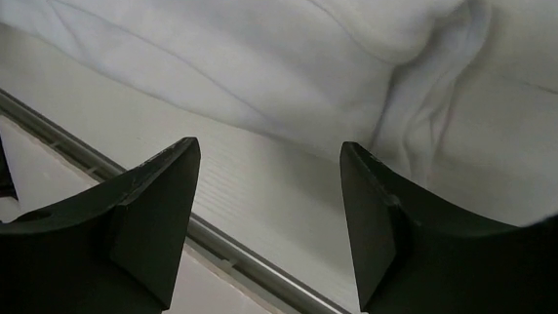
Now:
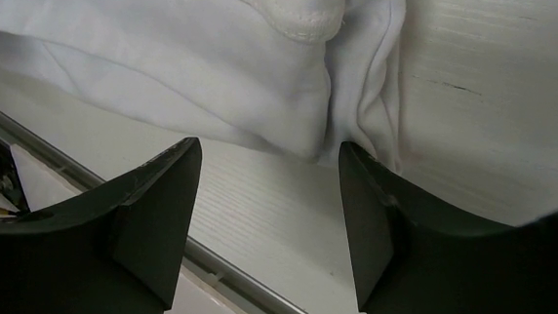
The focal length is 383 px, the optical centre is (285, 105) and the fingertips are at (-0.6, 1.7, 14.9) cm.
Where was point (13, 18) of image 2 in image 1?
out of view
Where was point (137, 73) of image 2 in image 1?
[161, 51]
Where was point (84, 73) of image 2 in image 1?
[95, 39]
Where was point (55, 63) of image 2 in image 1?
[58, 23]
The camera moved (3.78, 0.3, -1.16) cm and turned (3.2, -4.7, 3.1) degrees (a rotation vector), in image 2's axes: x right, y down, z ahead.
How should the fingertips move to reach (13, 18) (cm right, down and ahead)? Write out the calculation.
Same point in image 1: out of view, so can't triangulate
Depth ≈ 24.2 cm
Right of the camera ≈ -17.4 cm
Down from the camera ≈ -5.6 cm
From the fingertips = (right, down, depth) − fingertips = (-17.4, -5.6, 24.2) − (-0.6, 1.7, 14.9) = (-16.8, -7.3, 9.3) cm
Would the fingertips close on that exact spot? no
